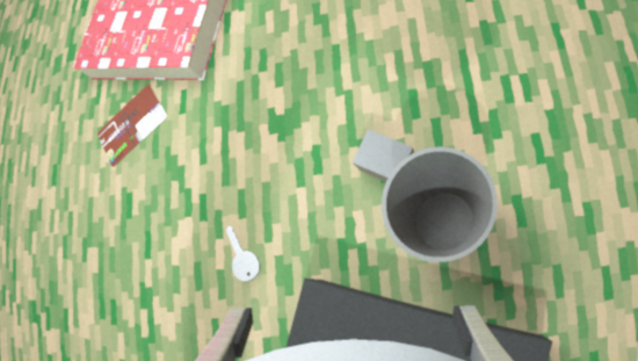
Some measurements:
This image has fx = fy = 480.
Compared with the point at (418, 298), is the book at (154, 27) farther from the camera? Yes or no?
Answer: Yes
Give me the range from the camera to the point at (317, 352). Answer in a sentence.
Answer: From where the picture was taken, the point at (317, 352) is about 7.9 cm away.
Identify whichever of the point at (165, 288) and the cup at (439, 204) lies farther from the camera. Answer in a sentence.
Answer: Comparing the point at (165, 288) with the cup at (439, 204), the object at greater depth is the point at (165, 288).
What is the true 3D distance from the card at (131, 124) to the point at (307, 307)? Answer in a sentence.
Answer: The point at (307, 307) lies at a distance from the card at (131, 124) of about 29.3 cm.
